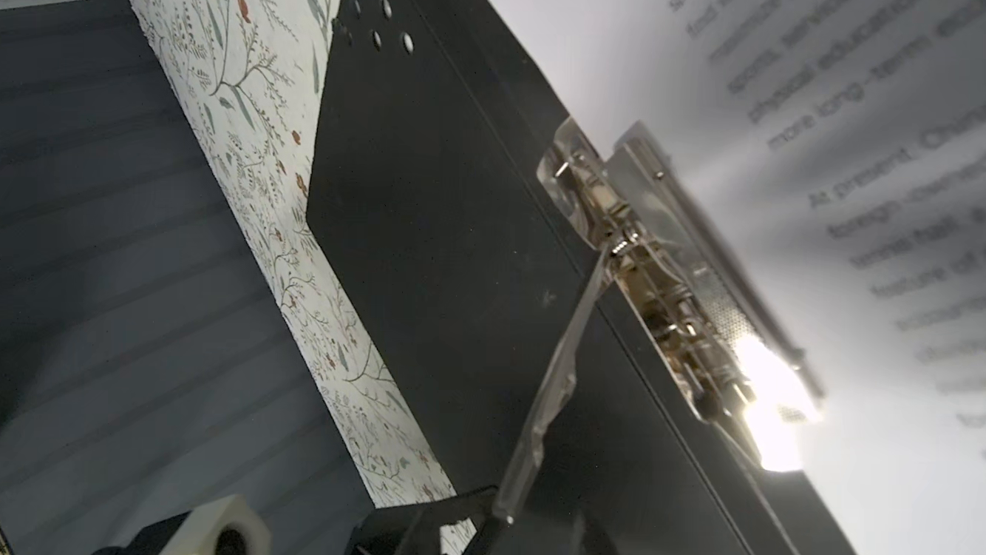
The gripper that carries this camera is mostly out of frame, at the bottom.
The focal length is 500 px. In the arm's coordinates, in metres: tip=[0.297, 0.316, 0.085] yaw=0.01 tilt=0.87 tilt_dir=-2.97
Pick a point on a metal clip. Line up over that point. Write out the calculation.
Metal clip: at (661, 283)
Going straight down, the gripper lands at: (694, 363)
Offset right in the picture ≈ -0.014 m
Offset up in the picture ≈ 0.016 m
Picture right, in the arm's axes = (cos(yaw), sin(yaw)) = (cos(0.01), sin(0.01)) = (1.000, 0.010)
Picture up, in the arm's axes = (-sin(yaw), cos(yaw)) = (-0.010, 1.000)
Move = offset right × picture right + offset up × picture up = -0.014 × (1.000, 0.010) + 0.016 × (-0.010, 1.000) = (-0.014, 0.016) m
New position = tip + move = (0.297, 0.316) + (-0.014, 0.016) = (0.283, 0.332) m
Distance to move = √((-0.014)² + 0.016²) = 0.021 m
Lined up to begin with (within 0.02 m)? 0.021 ≥ 0.02, so no
